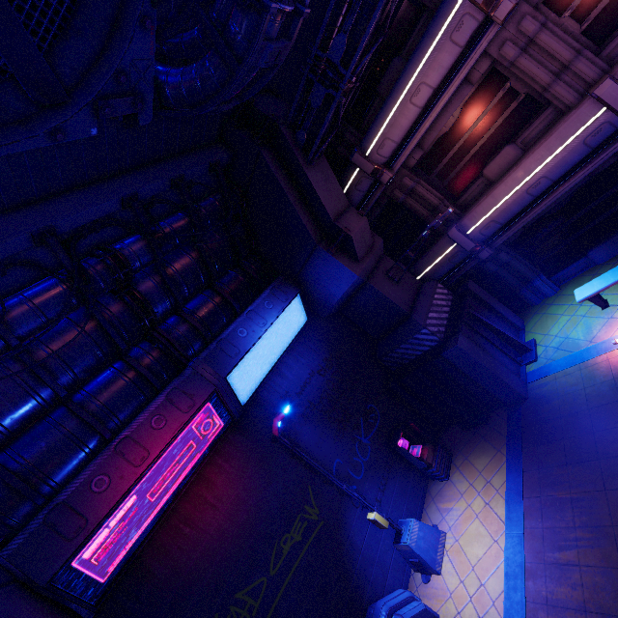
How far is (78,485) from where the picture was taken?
20.8 ft

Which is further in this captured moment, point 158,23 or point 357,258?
point 357,258

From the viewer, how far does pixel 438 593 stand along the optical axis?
26.2 feet

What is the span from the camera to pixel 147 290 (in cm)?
836

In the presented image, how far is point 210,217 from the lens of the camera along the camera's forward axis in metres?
9.55

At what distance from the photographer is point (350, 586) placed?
27.2ft

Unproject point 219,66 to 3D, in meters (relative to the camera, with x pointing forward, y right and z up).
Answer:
(5.04, -1.46, 3.96)

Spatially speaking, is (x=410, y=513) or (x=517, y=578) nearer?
(x=517, y=578)

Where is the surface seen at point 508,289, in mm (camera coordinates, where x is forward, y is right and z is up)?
(13156, 8490, 843)

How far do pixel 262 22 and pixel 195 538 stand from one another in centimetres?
1029

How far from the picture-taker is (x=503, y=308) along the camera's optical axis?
1223 centimetres

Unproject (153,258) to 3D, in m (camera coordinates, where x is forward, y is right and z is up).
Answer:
(8.12, -4.10, 1.33)

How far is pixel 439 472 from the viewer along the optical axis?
1020 cm

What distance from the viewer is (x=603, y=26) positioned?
807 centimetres

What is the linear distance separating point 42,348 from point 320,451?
7881 mm

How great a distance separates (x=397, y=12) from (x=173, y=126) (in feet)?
26.0

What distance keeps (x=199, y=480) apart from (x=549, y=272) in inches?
555

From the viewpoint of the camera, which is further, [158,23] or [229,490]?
[229,490]

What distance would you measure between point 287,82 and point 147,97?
25.0 ft

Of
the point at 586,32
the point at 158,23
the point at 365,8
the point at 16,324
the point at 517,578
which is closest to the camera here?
the point at 158,23

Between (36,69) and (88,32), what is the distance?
104 cm

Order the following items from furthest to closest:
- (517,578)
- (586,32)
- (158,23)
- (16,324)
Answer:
(586,32) > (517,578) > (16,324) > (158,23)

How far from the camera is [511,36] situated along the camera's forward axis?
8.57 m
